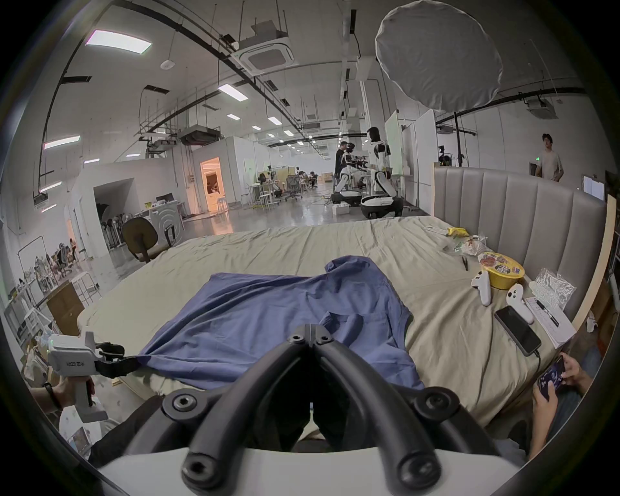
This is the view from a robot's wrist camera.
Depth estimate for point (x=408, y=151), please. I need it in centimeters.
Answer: 326.2 centimeters
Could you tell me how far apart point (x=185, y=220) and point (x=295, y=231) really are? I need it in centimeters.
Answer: 718.5 centimeters
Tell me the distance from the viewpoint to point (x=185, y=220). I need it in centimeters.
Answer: 624.3 centimeters
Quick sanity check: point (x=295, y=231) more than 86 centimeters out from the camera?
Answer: yes
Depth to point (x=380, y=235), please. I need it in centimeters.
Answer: 89.8 centimeters
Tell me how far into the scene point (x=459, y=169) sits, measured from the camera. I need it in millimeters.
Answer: 726 millimeters
